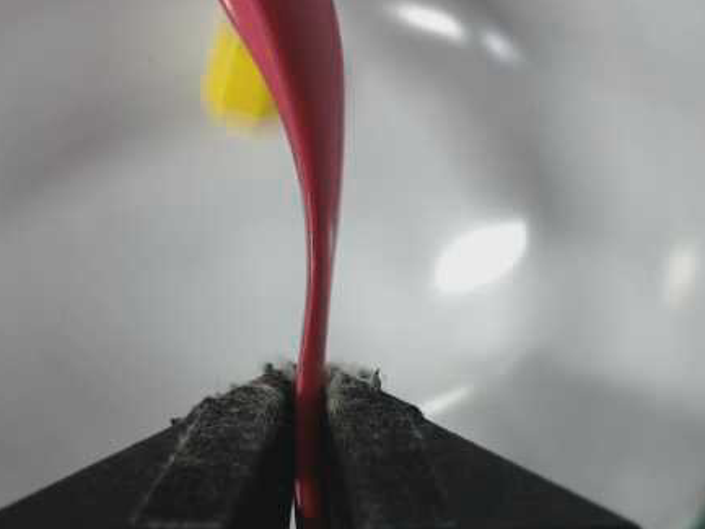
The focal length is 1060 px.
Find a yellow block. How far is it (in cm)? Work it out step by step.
Pixel: (238, 98)
Edge pixels: (213, 48), (252, 125)
Apparent size = √((252 - 213)² + (125 - 48)²) = 86 px
Actual size ≈ 1.6 cm
Distance = focal length · actual size / apparent size = 1060 · 1.6 / 86 = 19.7 cm
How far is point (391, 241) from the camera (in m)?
0.207
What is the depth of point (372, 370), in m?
0.208
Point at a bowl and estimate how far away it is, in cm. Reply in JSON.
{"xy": [57, 254], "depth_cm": 20.7}
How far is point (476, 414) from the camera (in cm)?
20.2
